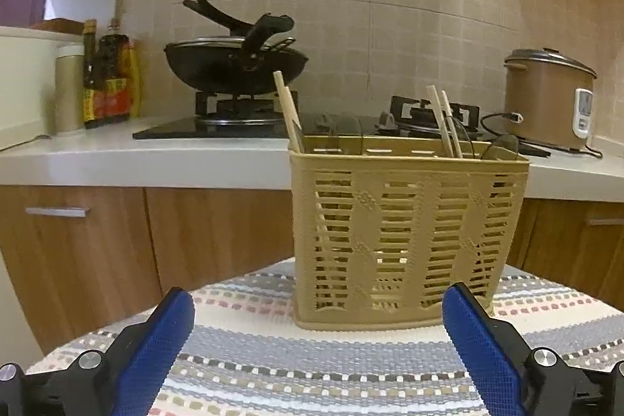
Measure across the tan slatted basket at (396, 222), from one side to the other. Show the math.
True size: about 16.3 cm
Edges: (407, 327), (409, 138)
Apparent size = sqrt((409 - 407)^2 + (327 - 138)^2) = 189 px
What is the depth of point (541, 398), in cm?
5.2
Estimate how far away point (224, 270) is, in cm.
46.8
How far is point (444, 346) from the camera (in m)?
0.238
